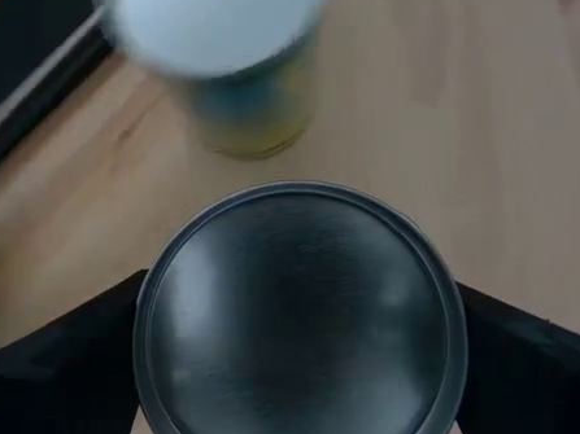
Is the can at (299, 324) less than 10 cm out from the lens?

yes

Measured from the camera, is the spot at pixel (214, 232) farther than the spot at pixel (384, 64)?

no

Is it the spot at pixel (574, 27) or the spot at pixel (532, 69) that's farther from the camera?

spot at pixel (574, 27)

